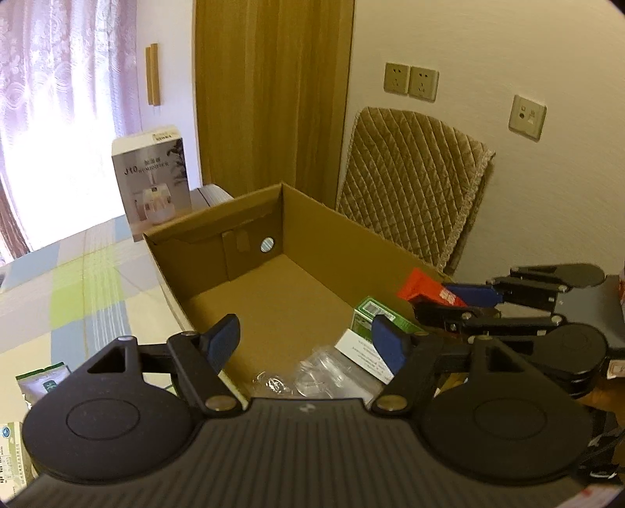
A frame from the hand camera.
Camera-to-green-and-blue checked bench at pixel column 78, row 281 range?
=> 15.4 inches
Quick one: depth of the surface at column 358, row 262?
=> 14.0 inches
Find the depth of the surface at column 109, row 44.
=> 31.4 inches
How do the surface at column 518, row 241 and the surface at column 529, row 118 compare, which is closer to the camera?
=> The surface at column 529, row 118
